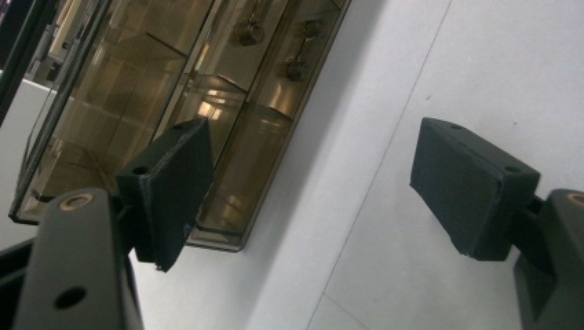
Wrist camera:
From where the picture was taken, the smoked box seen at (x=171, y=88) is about 12.5 cm away.
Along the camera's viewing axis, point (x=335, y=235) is 13.5 cm out.
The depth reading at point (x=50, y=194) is 10.9 cm.
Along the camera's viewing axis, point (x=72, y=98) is 10.4 cm out.
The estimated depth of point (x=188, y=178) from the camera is 9.0 cm.
